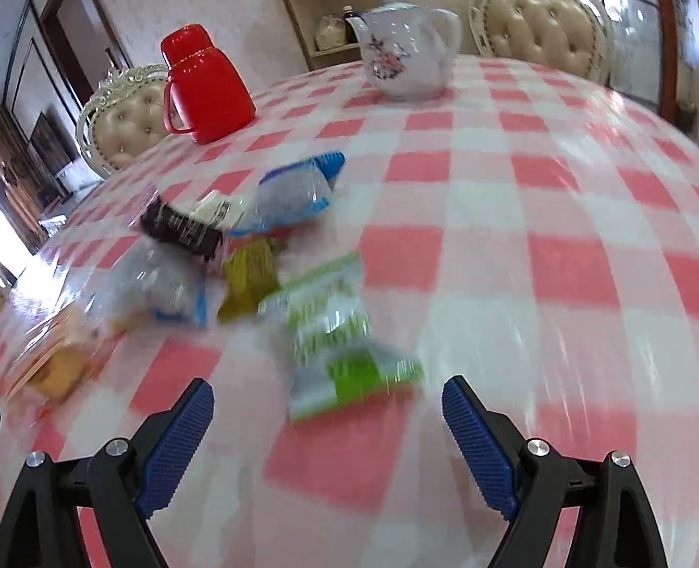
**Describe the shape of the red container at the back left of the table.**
It is roughly cylindrical, with a loop handle on its side.

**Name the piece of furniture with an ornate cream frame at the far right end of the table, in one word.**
Chair

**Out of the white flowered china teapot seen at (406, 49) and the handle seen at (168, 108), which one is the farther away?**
the handle

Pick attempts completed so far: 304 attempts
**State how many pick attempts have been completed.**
304 attempts

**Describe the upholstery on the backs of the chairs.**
The chair backs are padded and tufted with buttons.

